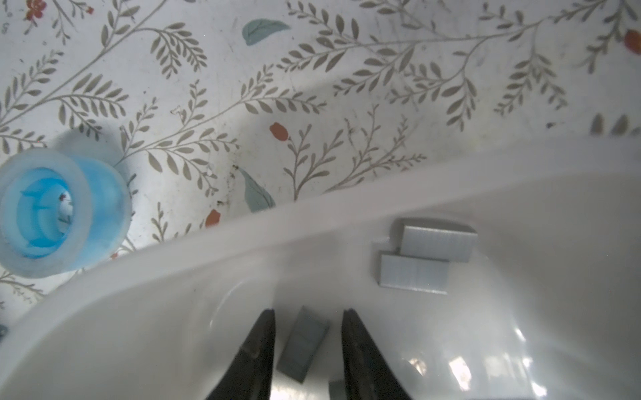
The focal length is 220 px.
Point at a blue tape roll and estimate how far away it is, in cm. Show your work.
Pixel: (78, 185)
Endpoints: (65, 155), (65, 271)
Size in the image = 271 − 155 = 116 px
Real size ≈ 4.6 cm
Depth = focal length × real size ÷ size in the image = 220 × 4.6 ÷ 116 = 8.7 cm
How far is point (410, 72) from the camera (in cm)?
10.3
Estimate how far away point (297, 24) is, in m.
0.108
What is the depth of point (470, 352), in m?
0.090
